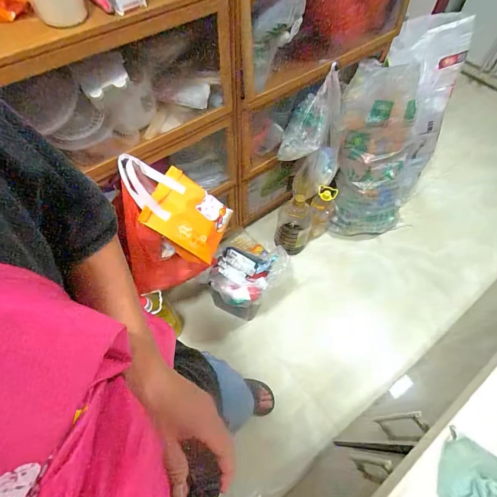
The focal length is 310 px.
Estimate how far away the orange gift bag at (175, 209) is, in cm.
93.6
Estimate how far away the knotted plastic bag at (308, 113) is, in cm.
118.7
